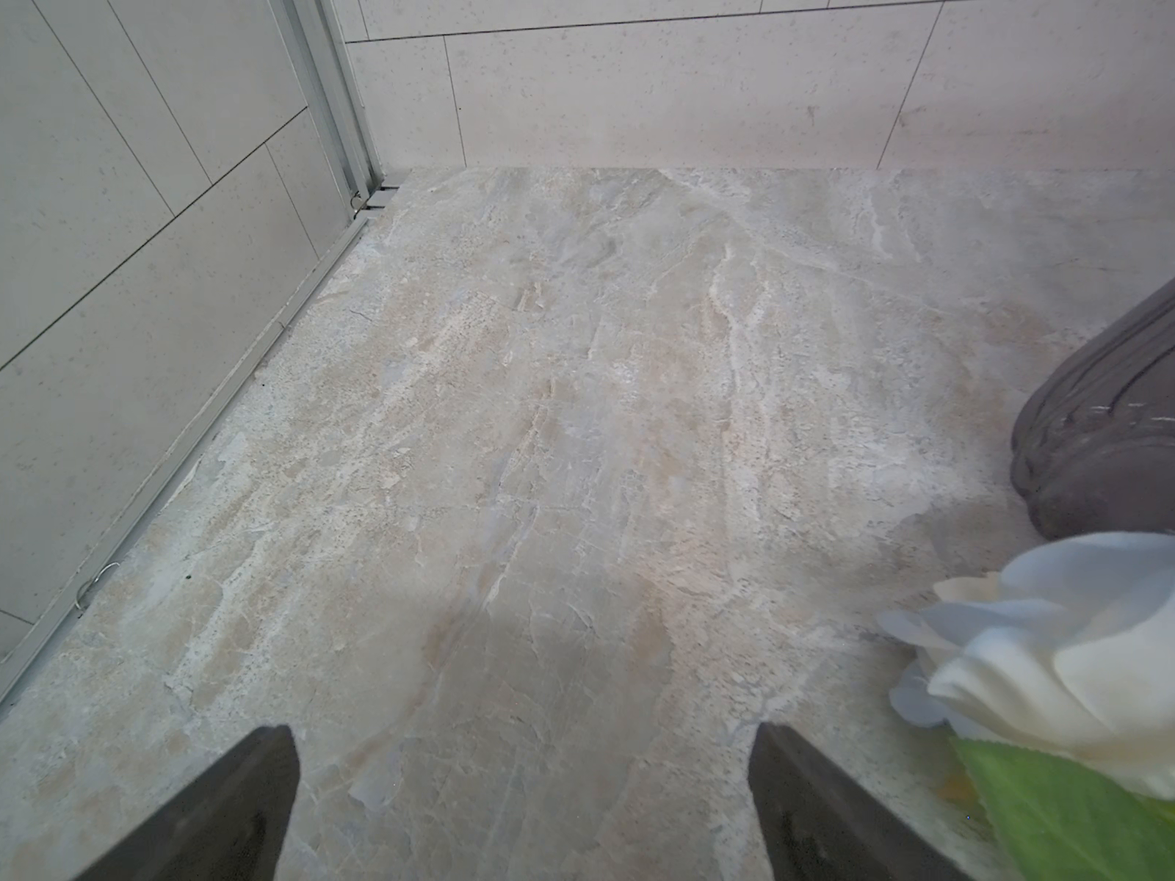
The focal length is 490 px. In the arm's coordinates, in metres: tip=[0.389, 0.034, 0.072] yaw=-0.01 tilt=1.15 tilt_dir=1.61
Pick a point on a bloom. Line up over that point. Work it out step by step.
Bloom: pixel (1081, 655)
Going straight down, the gripper lands at: (551, 787)
Error right in the image ≈ 0.118 m
Error up in the image ≈ 0.014 m
Image right, in the arm's axes = (cos(yaw), sin(yaw)) = (cos(-0.01), sin(-0.01)) = (1.000, -0.010)
Image up, in the arm's axes = (-sin(yaw), cos(yaw)) = (0.010, 1.000)
Move = error right × image right + error up × image up = 0.118 × (1.000, -0.010) + 0.014 × (0.010, 1.000) = (0.118, 0.013) m
Goal = tip + move = (0.389, 0.034) + (0.118, 0.013) = (0.507, 0.047) m
Length of the move = √(0.118² + 0.013²) = 0.119 m
Lined up before the move (within 0.02 m)? 0.119 ≥ 0.02, so no
